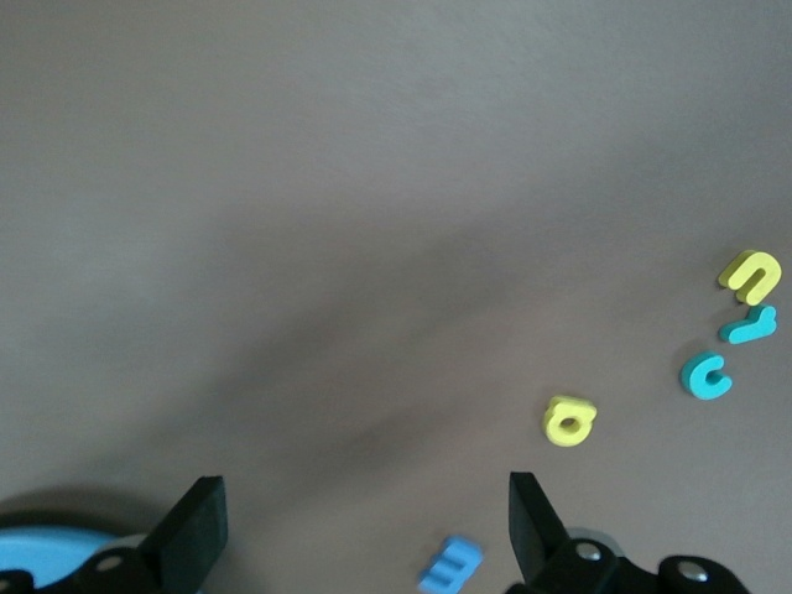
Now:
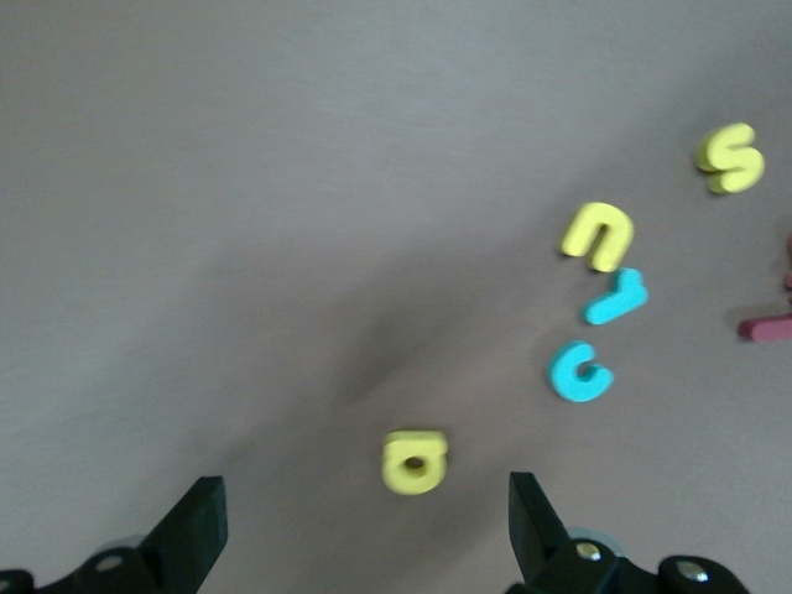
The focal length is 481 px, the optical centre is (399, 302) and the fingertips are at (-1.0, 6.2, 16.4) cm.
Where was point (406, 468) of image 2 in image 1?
[561, 425]
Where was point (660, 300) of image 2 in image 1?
[784, 333]
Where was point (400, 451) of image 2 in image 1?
[561, 411]
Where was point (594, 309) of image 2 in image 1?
[732, 332]
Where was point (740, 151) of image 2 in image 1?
out of view
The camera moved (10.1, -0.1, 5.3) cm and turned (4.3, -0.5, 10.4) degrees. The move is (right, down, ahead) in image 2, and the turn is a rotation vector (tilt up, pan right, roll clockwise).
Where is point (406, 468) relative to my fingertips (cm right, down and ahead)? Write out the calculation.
Match in image 1: (561, 425)
Lens distortion: small
Without the rotation = (561, 425) rotated by (-4.3, 0.5, -10.4) degrees = (592, 432)
Shift in x = 592 − 406 = 186 px
Pixels from centre = 592 − 399 = 193 px
Depth = (focal length × move right − pixels from centre × move ahead) ÷ shift = (481 × 10.1 − 193 × 5.3) ÷ 186 = (4858.1 − 1022.9) ÷ 186 = 3835.2 ÷ 186 = 20.6 cm
Right of the camera = (x − centre x) × depth ÷ focal length = (406 − 399) × 20.6 ÷ 481 = 0.3 cm
Down from the camera = (y − centre y) × depth ÷ focal length = (468 − 302) × 20.6 ÷ 481 = 7.1 cm
Offset = (right, down, depth) − fingertips = (0.3, 7.1, 20.6) − (-1.0, 6.2, 16.4) = (1.3, 0.9, 4.2) cm
Between the fingers? no
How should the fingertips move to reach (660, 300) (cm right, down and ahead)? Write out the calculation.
Match in image 1: (784, 333)
Lens distortion: small
Without the rotation = (784, 333) rotated by (-4.3, 0.5, -10.4) degrees = (794, 298)
Shift in x = 794 − 660 = 134 px
Pixels from centre = 794 − 399 = 395 px
Depth = (focal length × move right − pixels from centre × move ahead) ÷ shift = (481 × 10.1 − 395 × 5.3) ÷ 134 = (4858.1 − 2093.5) ÷ 134 = 2764.6 ÷ 134 = 20.6 cm
Right of the camera = (x − centre x) × depth ÷ focal length = (660 − 399) × 20.6 ÷ 481 = 11.2 cm
Down from the camera = (y − centre y) × depth ÷ focal length = (300 − 302) × 20.6 ÷ 481 = -0.1 cm
Offset = (right, down, depth) − fingertips = (11.2, -0.1, 20.6) − (-1.0, 6.2, 16.4) = (12.2, -6.3, 4.2) cm
Between the fingers? no
